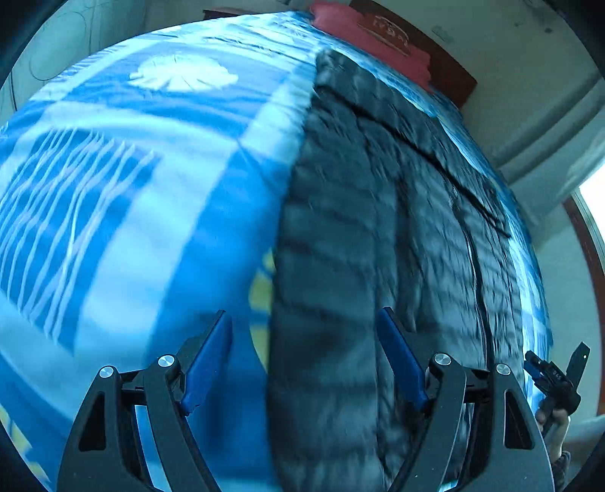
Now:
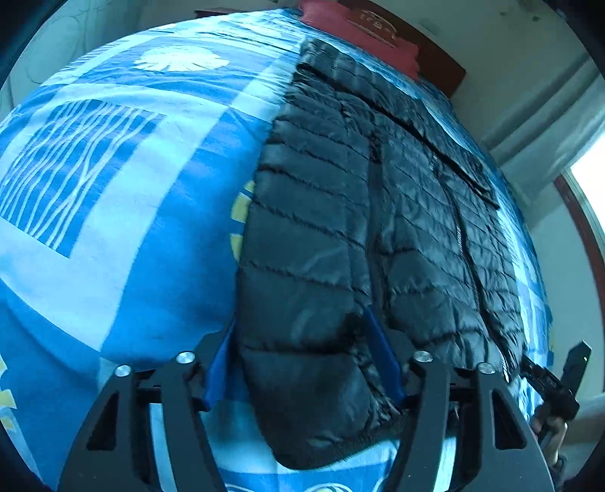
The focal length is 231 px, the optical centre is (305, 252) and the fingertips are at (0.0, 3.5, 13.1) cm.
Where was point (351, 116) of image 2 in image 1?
[376, 154]
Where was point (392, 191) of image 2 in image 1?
[419, 254]
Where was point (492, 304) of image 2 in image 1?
[499, 353]
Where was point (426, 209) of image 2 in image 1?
[448, 264]
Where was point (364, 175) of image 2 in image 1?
[392, 237]
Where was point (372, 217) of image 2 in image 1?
[399, 296]
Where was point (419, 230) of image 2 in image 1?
[441, 294]
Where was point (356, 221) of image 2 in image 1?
[384, 305]
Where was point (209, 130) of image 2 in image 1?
[217, 179]
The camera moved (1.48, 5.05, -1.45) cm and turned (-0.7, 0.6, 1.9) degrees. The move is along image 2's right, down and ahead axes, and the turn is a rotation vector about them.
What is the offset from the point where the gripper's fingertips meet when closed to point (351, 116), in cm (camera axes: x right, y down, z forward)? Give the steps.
Same point in image 1: (376, 154)
Lens distortion: too large to triangulate
Depth ≈ 22.8 cm
Right of the camera ≈ 5.2 cm
Down from the camera ≈ -15.6 cm
Offset = (right, down, depth) - fingertips = (5.2, -15.6, 22.8) - (0.0, 3.5, 13.1) = (5.2, -19.1, 9.7) cm
Between the fingers? no
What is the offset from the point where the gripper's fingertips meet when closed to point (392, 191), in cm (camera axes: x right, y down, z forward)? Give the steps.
Same point in image 1: (419, 254)
Lens distortion: too large to triangulate
Depth ≈ 19.3 cm
Right of the camera ≈ 7.8 cm
Down from the camera ≈ -5.5 cm
Offset = (right, down, depth) - fingertips = (7.8, -5.5, 19.3) - (0.0, 3.5, 13.1) = (7.8, -9.0, 6.2) cm
Between the fingers? no
